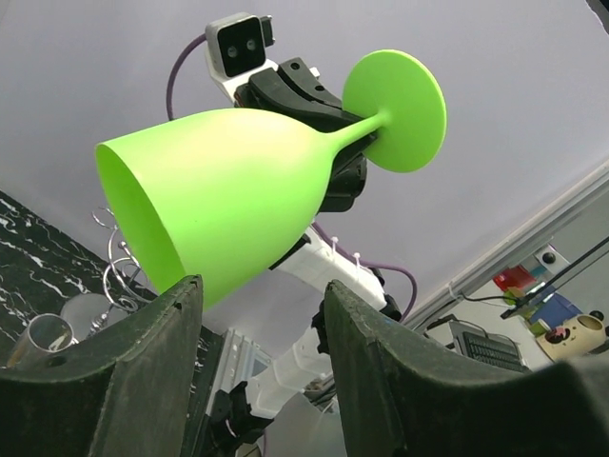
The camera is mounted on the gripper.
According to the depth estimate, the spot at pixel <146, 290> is 917 mm from the camera.
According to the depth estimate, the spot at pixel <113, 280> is 872 mm from the camera.
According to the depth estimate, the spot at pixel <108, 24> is 698 mm from the camera.
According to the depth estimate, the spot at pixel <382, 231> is 870 mm from the camera.
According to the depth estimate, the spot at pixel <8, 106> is 776 mm from the camera.
